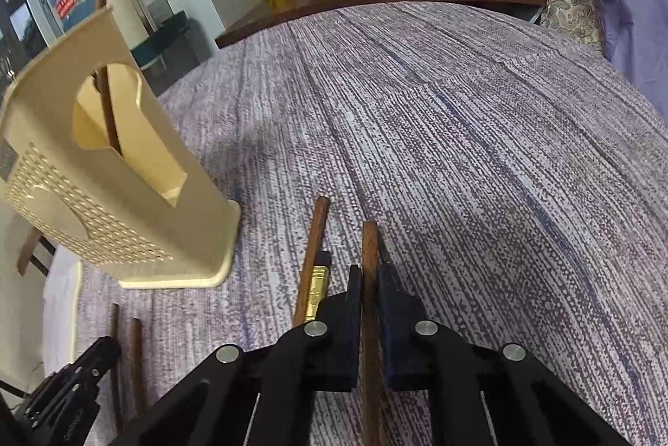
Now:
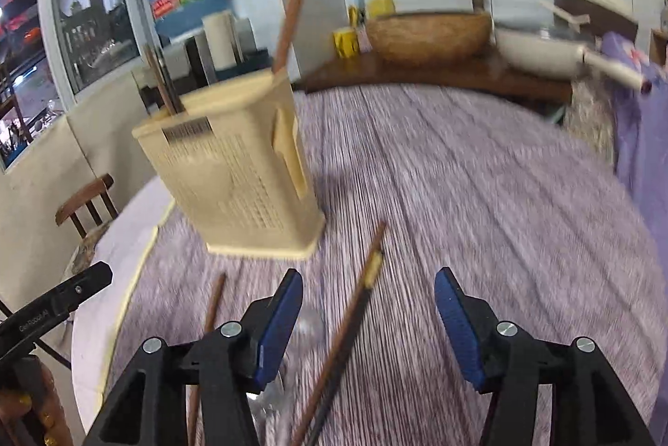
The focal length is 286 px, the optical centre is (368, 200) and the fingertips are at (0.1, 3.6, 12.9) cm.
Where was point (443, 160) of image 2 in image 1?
[403, 85]
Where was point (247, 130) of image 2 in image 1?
[32, 132]
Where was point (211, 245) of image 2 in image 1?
[121, 280]
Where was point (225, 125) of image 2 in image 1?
[14, 134]
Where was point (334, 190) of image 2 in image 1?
[250, 162]
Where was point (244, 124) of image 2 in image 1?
[25, 124]
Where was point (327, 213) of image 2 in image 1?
[242, 202]
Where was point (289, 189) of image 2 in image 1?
[140, 198]
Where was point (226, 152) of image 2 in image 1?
[36, 170]
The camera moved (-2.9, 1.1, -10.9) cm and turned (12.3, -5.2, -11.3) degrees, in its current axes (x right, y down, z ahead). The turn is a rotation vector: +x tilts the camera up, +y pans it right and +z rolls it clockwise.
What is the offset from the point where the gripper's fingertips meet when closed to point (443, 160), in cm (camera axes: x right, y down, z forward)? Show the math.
Same point in image 1: (403, 85)
Lens distortion: small
With the camera's turn undone = (403, 85) rotated by (-12.3, 5.2, 11.3) degrees = (442, 161)
Disparity in x = 442 - 443 = -1 px, too small to triangulate
Estimated depth ≈ 34.1 cm
Right of the camera ≈ 9.2 cm
Down from the camera ≈ -4.9 cm
From the fingertips = (right, down, depth) - fingertips = (9.2, -4.9, 34.1) - (0.1, 3.6, 12.9) = (9.1, -8.5, 21.2) cm
Between the fingers? no
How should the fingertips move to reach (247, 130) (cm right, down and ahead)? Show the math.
Same point in image 1: (32, 132)
Lens distortion: too large to triangulate
Estimated depth ≈ 16.9 cm
Right of the camera ≈ -7.8 cm
Down from the camera ≈ -4.5 cm
From the fingertips = (right, down, depth) - fingertips = (-7.8, -4.5, 16.9) - (0.1, 3.6, 12.9) = (-7.9, -8.1, 4.0) cm
Between the fingers? no
